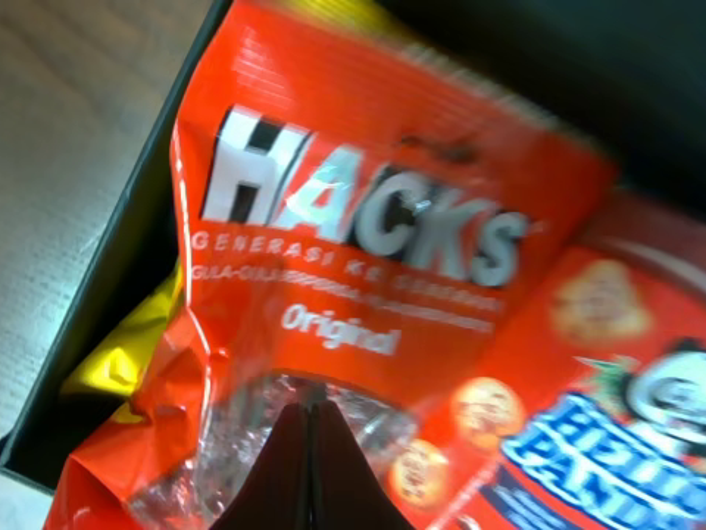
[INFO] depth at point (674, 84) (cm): 19.1
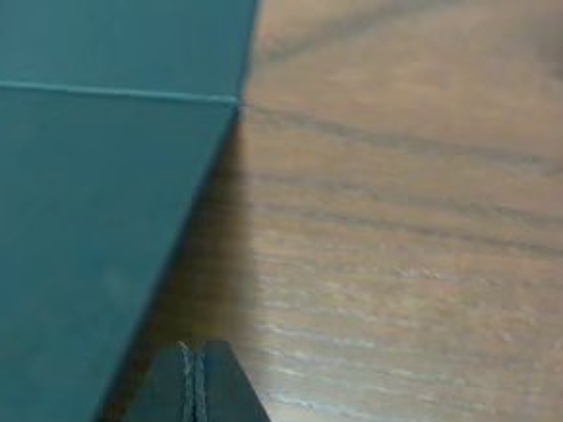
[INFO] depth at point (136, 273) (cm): 22.1
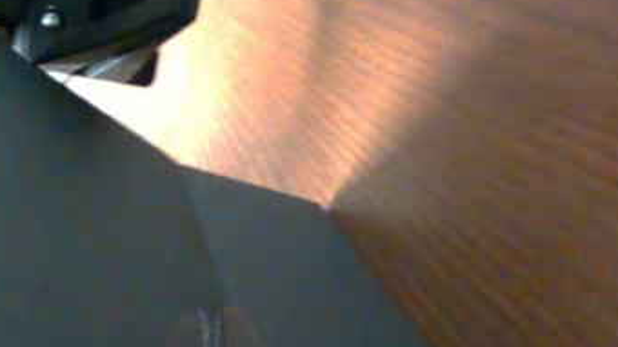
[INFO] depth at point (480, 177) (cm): 22.5
